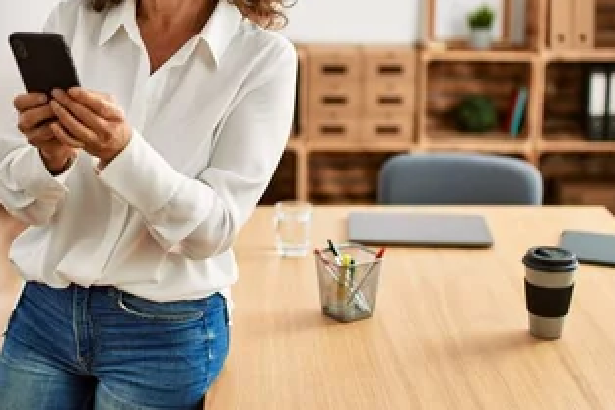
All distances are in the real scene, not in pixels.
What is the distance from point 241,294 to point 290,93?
0.60m

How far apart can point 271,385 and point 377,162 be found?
11.6ft

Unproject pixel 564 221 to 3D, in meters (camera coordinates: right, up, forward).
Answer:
(0.60, -0.04, 2.67)

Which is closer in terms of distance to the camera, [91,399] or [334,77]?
[91,399]

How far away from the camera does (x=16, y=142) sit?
5.69ft

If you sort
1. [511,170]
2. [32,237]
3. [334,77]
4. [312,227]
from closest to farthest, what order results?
[32,237]
[312,227]
[511,170]
[334,77]

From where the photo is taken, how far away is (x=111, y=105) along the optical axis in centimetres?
149

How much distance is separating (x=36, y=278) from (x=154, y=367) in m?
0.23

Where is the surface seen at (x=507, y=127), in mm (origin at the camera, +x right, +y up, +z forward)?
(907, 355, 5177)

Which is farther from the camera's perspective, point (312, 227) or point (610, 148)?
point (610, 148)

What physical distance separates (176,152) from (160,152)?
0.08 feet

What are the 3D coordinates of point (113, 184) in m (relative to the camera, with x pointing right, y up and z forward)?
(-0.26, 0.03, 1.52)

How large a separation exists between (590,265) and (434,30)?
2.87 meters

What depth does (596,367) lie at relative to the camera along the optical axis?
74.5 inches

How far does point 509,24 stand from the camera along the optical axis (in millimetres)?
5129

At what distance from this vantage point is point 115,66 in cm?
174

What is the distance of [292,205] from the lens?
8.03 ft

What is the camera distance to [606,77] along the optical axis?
4926 millimetres

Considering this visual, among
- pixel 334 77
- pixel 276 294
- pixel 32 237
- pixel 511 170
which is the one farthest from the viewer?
pixel 334 77

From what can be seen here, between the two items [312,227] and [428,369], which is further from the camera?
[312,227]

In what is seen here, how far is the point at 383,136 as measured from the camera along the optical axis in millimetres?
4975

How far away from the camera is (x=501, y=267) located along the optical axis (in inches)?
93.4

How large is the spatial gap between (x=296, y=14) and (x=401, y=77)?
58 cm
